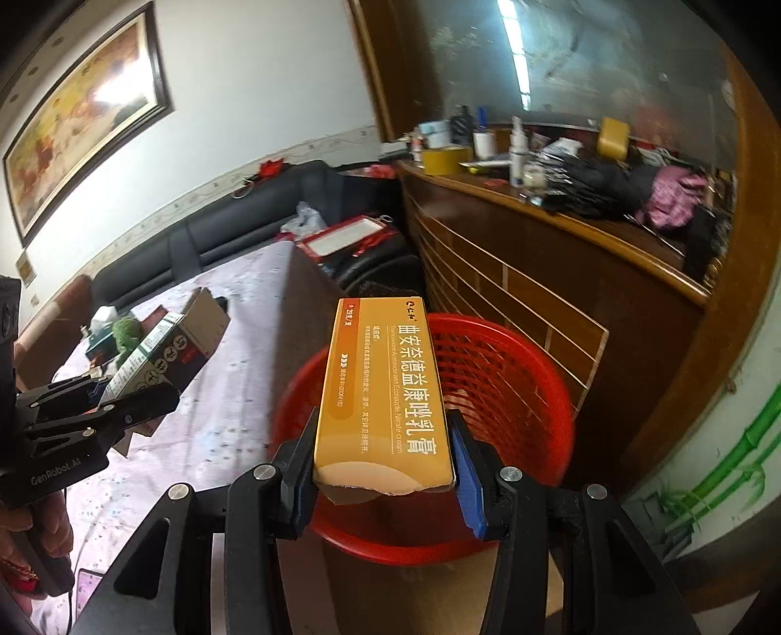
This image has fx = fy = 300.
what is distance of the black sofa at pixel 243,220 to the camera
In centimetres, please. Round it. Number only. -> 130
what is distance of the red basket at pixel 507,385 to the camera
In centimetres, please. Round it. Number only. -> 25
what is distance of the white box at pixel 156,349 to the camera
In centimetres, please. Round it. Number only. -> 14
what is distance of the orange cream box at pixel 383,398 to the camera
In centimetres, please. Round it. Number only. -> 11
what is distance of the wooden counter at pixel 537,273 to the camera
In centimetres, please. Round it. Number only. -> 37
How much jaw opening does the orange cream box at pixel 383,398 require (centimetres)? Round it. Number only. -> 5
